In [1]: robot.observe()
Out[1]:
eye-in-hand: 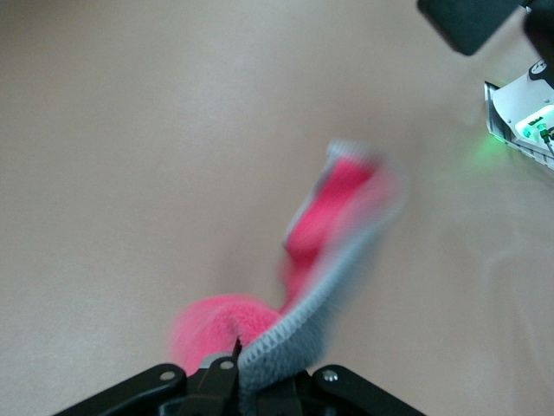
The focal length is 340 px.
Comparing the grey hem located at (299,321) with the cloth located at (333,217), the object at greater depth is the cloth.
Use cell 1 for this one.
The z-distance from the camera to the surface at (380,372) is 41.3 cm.
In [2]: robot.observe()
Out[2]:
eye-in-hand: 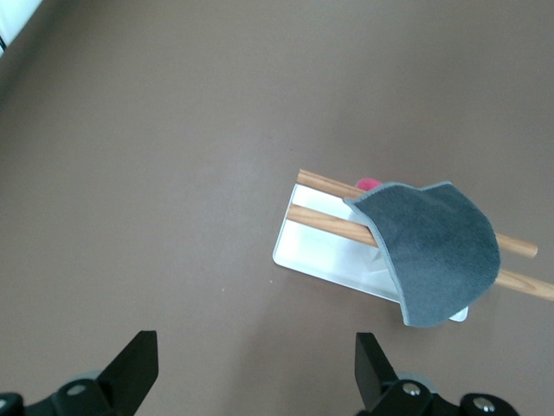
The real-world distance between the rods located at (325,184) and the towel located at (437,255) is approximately 11.2 cm.
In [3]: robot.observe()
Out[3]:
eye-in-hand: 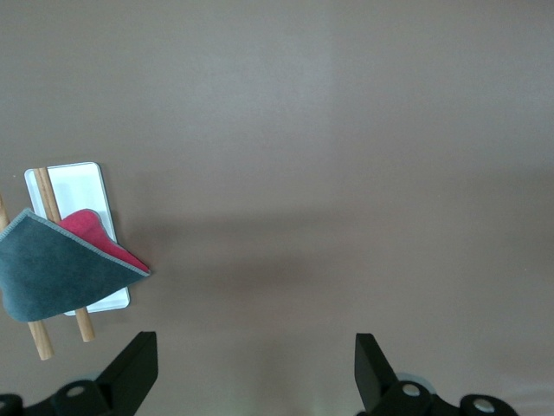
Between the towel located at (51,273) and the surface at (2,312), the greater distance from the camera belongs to the surface at (2,312).
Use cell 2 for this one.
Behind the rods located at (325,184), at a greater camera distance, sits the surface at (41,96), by 10.8 cm.
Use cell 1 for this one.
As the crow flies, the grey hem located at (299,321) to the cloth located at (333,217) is 14.8 cm.
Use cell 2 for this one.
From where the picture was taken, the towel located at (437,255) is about 26.4 cm away.
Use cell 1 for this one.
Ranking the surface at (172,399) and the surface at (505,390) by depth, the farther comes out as the surface at (505,390).
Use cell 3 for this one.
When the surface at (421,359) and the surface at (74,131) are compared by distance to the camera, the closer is the surface at (74,131).
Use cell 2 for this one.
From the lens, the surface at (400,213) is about 27.1 cm away.
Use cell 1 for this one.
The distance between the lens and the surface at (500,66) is 91.2 cm.
